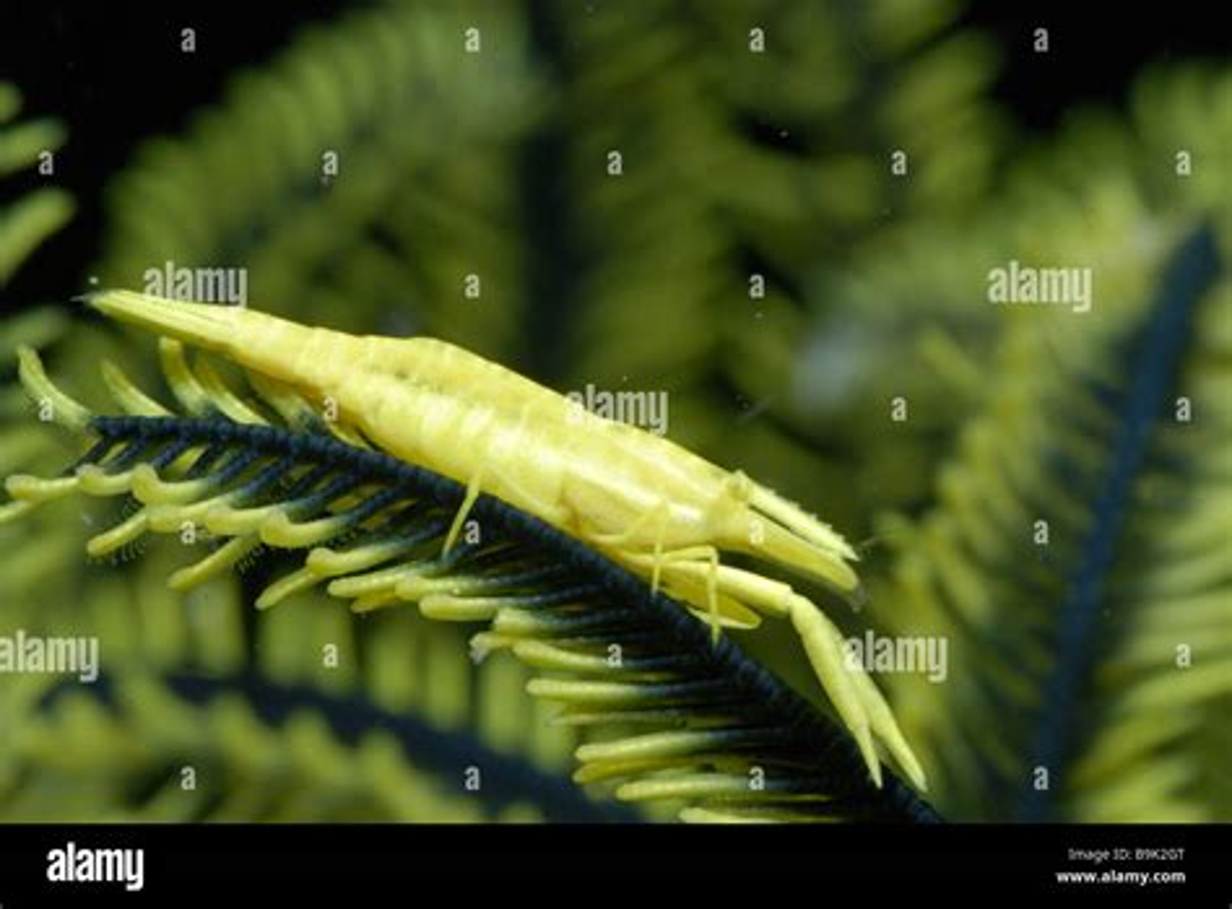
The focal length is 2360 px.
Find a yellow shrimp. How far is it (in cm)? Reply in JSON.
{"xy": [562, 471], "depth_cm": 5.5}
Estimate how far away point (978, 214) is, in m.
0.07
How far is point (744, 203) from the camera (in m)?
0.07
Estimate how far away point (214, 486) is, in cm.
4.9
